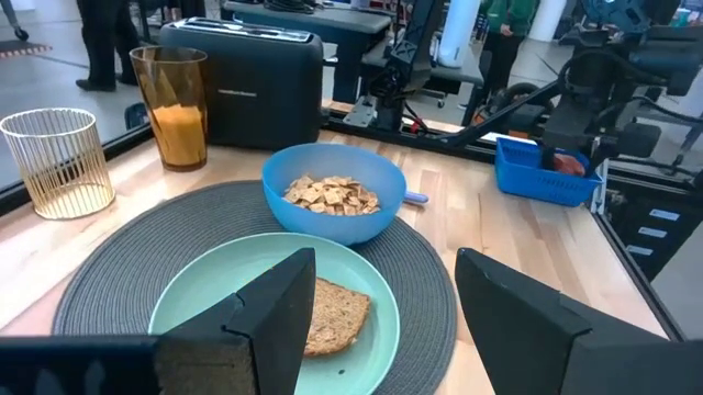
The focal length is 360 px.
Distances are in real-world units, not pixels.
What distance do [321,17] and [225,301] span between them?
3.912 ft

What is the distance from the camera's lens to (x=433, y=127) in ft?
2.545

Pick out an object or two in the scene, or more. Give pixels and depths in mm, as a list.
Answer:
- toaster (256,79): 534 mm

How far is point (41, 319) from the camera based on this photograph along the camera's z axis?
29.4cm

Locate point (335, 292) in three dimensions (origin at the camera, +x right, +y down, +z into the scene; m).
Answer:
(-0.017, 0.084, 0.330)

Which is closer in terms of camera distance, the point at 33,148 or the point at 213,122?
the point at 33,148

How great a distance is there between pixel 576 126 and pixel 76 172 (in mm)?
621

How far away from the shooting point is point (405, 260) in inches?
16.19

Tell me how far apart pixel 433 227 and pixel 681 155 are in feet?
12.398

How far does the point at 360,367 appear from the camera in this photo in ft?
0.930

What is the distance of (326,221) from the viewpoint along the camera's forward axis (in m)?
0.367

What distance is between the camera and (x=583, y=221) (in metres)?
0.539

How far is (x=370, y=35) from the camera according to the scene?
1.076 meters

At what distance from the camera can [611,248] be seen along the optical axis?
0.486 m

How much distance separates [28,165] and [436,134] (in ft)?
2.059

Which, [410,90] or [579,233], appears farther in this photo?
[410,90]

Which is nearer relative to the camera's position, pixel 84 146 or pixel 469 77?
pixel 84 146

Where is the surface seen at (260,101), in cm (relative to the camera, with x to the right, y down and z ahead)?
(-14.5, -15.5, 55.2)
